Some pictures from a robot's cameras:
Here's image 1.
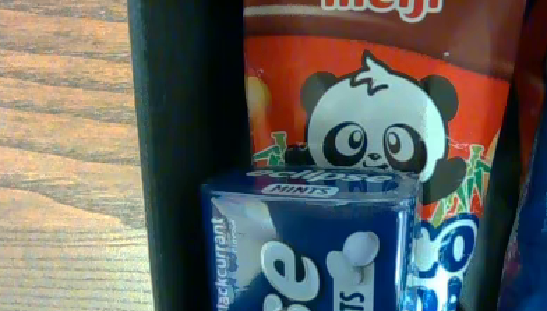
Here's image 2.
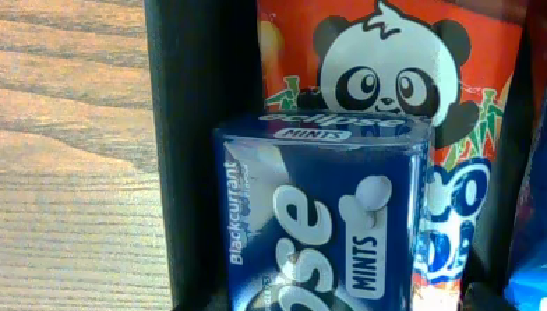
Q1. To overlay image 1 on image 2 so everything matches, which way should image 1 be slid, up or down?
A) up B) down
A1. A) up

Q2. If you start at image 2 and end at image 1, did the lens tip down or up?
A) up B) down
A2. A) up

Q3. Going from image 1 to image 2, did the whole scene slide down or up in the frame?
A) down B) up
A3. B) up

